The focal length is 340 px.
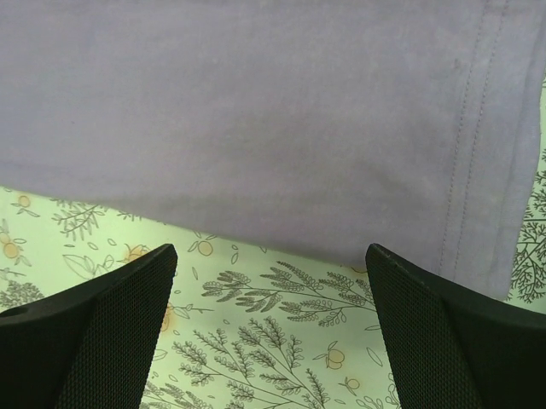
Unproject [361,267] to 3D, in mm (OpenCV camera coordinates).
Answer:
(47, 31, 178)

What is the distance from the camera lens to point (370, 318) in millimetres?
184

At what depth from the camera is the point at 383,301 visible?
12.6cm

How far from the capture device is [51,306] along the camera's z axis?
79 mm

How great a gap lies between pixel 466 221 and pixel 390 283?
0.069 m

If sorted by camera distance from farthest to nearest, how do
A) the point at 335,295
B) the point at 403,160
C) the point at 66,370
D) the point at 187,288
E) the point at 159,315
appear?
1. the point at 187,288
2. the point at 335,295
3. the point at 403,160
4. the point at 159,315
5. the point at 66,370

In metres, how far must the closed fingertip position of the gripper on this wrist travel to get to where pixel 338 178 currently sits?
0.053

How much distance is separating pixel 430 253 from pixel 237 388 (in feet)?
0.486

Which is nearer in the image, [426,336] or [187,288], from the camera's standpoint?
[426,336]

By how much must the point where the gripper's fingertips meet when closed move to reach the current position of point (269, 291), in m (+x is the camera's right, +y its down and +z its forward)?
(-0.001, 0.029, 0.046)

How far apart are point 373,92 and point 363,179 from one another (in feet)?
0.136

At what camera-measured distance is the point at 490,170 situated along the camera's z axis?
0.153 meters

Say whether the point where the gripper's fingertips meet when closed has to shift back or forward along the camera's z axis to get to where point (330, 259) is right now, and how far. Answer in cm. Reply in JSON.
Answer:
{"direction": "forward", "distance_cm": 3.2}

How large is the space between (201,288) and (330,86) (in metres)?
0.137

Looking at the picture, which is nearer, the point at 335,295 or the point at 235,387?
the point at 335,295

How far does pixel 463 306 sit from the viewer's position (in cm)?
7.9

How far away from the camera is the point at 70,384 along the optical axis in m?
0.073

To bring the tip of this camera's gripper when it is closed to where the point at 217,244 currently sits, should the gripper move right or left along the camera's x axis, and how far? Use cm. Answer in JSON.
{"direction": "left", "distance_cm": 3.1}

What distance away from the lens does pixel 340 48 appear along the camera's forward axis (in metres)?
0.156

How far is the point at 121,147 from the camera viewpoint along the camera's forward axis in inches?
7.69

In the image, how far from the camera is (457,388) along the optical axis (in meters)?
0.075

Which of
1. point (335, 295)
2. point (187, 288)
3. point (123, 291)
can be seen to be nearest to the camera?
point (123, 291)

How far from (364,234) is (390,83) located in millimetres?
74

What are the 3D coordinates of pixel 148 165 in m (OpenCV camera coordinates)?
(-0.072, -0.025, 0.194)

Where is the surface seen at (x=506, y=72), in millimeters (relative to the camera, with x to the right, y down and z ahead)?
(101, -59, 143)

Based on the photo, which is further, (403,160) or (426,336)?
(403,160)

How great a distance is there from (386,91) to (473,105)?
0.126 feet
